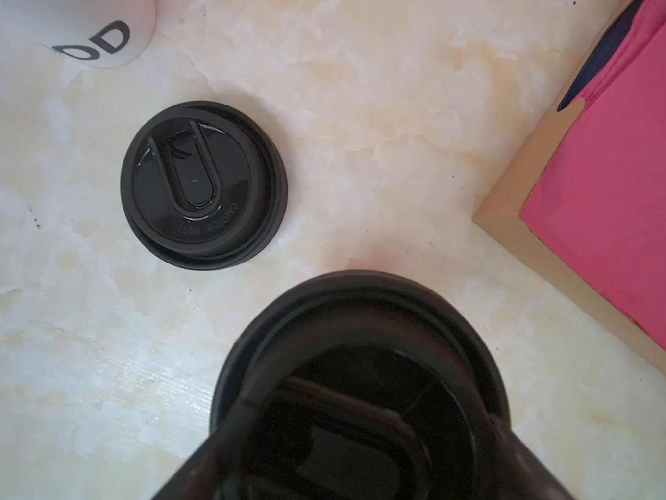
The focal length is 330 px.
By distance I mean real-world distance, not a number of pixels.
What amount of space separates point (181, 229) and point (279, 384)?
0.413 feet

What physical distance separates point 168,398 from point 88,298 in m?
0.076

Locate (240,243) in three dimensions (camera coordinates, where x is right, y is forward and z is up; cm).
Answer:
(-5.0, 19.0, 0.4)

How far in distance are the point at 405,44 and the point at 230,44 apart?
106mm

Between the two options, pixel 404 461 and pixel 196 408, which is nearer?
pixel 404 461

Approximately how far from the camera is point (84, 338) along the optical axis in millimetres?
218

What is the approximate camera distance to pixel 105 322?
0.712 ft

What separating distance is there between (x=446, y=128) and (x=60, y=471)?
314mm

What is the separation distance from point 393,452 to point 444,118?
177 millimetres

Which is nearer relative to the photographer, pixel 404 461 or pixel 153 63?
pixel 404 461

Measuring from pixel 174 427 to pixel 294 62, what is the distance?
0.225 metres

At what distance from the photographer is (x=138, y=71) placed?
0.682ft

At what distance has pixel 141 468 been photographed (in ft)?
0.722

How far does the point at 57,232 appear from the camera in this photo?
0.216 metres

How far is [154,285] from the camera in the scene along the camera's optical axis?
21.4cm

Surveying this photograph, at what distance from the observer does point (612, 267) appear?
144 mm

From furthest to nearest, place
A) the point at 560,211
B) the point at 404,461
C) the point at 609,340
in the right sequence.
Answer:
the point at 609,340 → the point at 560,211 → the point at 404,461

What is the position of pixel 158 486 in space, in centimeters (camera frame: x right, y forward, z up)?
(-10.9, 22.0, -14.0)

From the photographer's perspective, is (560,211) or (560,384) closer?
(560,211)

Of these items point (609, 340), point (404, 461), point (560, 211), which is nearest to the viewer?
point (404, 461)

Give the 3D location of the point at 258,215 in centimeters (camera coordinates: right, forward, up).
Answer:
(-4.0, 18.4, 1.8)

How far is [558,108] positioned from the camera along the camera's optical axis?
167 mm

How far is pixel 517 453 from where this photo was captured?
0.241 ft
